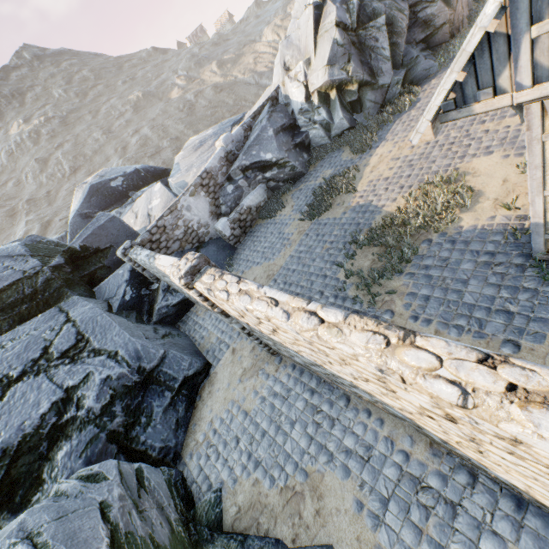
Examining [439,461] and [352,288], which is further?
[352,288]

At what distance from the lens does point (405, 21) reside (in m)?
10.9

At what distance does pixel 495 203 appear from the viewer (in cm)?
596

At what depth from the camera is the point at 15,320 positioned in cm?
904

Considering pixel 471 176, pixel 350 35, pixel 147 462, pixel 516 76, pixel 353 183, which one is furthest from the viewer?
pixel 350 35

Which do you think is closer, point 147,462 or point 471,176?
point 147,462

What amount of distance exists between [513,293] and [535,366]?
3.96 metres

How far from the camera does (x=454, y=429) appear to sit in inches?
97.2

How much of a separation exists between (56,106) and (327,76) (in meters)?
85.4

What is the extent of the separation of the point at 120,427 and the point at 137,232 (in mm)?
8910

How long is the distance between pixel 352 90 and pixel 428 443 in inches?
508

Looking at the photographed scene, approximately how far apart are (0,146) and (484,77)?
93.2 meters

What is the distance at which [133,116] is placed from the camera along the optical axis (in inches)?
2132

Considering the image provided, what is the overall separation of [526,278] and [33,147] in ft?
265

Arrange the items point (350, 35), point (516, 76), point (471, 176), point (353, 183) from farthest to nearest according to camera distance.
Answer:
point (350, 35) → point (353, 183) → point (471, 176) → point (516, 76)

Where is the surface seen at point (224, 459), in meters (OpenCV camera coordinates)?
(-1.09, 4.01, 5.96)

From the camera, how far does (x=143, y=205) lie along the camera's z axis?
14938mm

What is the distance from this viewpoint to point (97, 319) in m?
7.70

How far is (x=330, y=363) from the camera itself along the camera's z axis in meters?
3.66

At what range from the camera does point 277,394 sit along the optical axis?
6.19m

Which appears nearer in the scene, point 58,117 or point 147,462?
point 147,462

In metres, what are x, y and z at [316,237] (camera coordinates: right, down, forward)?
(1.37, -1.23, 9.07)

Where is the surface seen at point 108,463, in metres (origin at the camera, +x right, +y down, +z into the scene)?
(-2.97, 3.38, 4.91)
